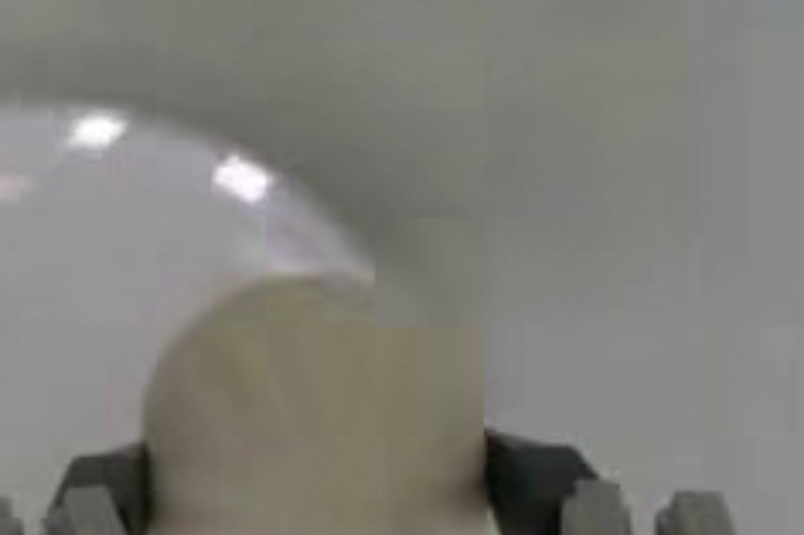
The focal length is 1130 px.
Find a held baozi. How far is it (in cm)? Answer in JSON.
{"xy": [311, 427], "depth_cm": 22.3}
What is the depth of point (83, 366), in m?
0.40
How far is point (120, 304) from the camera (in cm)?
40.1
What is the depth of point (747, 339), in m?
0.49
